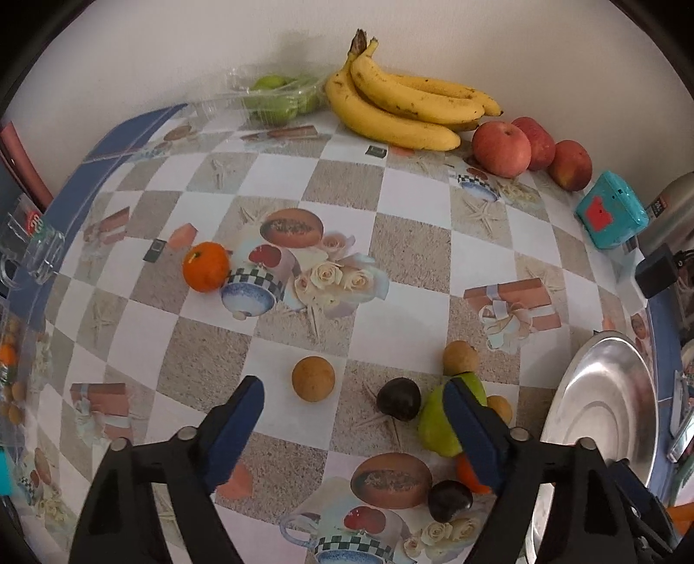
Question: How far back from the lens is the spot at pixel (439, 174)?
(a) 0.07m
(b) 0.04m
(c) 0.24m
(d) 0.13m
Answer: (c) 0.24m

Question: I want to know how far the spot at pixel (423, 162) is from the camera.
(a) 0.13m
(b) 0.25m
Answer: (b) 0.25m

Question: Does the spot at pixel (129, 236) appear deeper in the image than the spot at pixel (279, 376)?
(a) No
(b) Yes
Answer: (b) Yes

